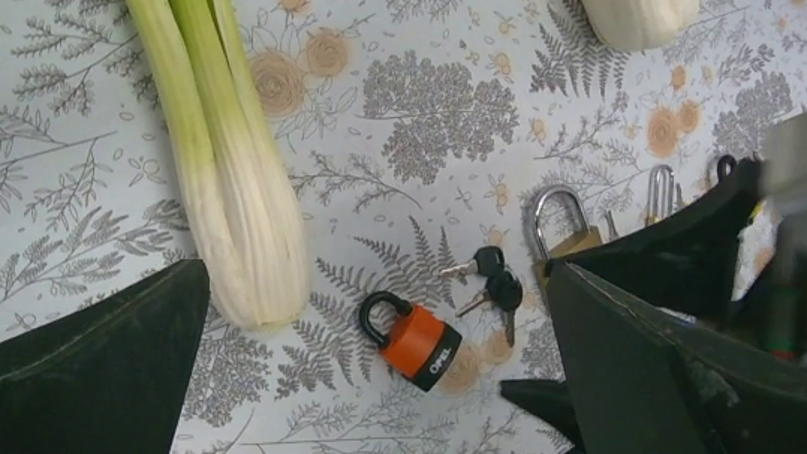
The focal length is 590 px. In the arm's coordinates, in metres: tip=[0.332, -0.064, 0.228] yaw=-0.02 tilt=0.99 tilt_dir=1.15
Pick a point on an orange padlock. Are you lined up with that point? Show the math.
Orange padlock: pixel (419, 345)
Going straight down, the gripper lands at: (206, 239)
Error right in the picture ≈ 0.139 m
Error up in the picture ≈ -0.072 m
Picture right, in the arm's axes = (cos(yaw), sin(yaw)) = (cos(-0.02), sin(-0.02)) = (1.000, -0.020)
Picture up, in the arm's axes = (-sin(yaw), cos(yaw)) = (0.020, 1.000)
Move = error right · picture right + error up · picture up = 0.139 · (1.000, -0.020) + (-0.072) · (0.020, 1.000) = (0.138, -0.075) m
Target = tip + move = (0.332, -0.064) + (0.138, -0.075) = (0.470, -0.139) m
Distance to move = √(0.138² + (-0.075)²) = 0.157 m
Lined up (within 0.02 m)? 0.157 ≥ 0.02, so no
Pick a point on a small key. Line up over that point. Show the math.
Small key: pixel (487, 262)
Going straight down, the gripper lands at: (206, 239)
Error right in the picture ≈ 0.209 m
Error up in the picture ≈ -0.024 m
Picture right, in the arm's axes = (cos(yaw), sin(yaw)) = (cos(-0.02), sin(-0.02)) = (1.000, -0.020)
Picture up, in the arm's axes = (-sin(yaw), cos(yaw)) = (0.020, 1.000)
Move = error right · picture right + error up · picture up = 0.209 · (1.000, -0.020) + (-0.024) · (0.020, 1.000) = (0.209, -0.028) m
Target = tip + move = (0.332, -0.064) + (0.209, -0.028) = (0.541, -0.092) m
Distance to move = √(0.209² + (-0.028)²) = 0.211 m
Lined up to begin with (within 0.02 m)? 0.211 ≥ 0.02, so no
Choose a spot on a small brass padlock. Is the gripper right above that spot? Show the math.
Small brass padlock: pixel (590, 232)
Going straight down, the gripper lands at: (206, 239)
Error right in the picture ≈ 0.307 m
Error up in the picture ≈ -0.003 m
Picture right, in the arm's axes = (cos(yaw), sin(yaw)) = (cos(-0.02), sin(-0.02)) = (1.000, -0.020)
Picture up, in the arm's axes = (-sin(yaw), cos(yaw)) = (0.020, 1.000)
Move = error right · picture right + error up · picture up = 0.307 · (1.000, -0.020) + (-0.003) · (0.020, 1.000) = (0.307, -0.009) m
Target = tip + move = (0.332, -0.064) + (0.307, -0.009) = (0.639, -0.073) m
Distance to move = √(0.307² + (-0.009)²) = 0.307 m
Lined up (within 0.02 m)? 0.307 ≥ 0.02, so no
